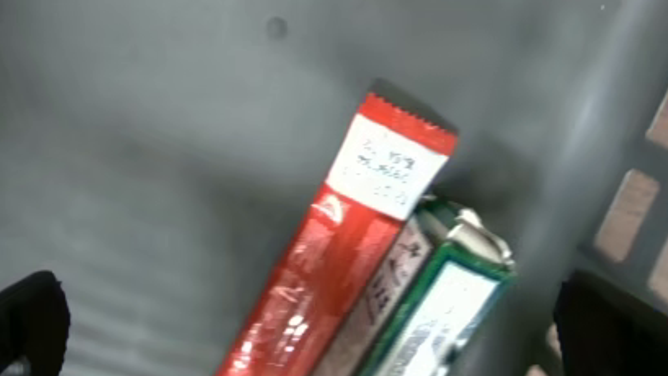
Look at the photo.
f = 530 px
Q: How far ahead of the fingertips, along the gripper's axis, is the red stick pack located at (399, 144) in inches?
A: 3.1 inches.
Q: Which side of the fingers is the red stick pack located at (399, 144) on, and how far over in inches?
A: Right 1.1 inches.
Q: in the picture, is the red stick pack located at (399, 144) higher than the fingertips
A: Yes.
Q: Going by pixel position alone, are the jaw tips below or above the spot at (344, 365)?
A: Above.
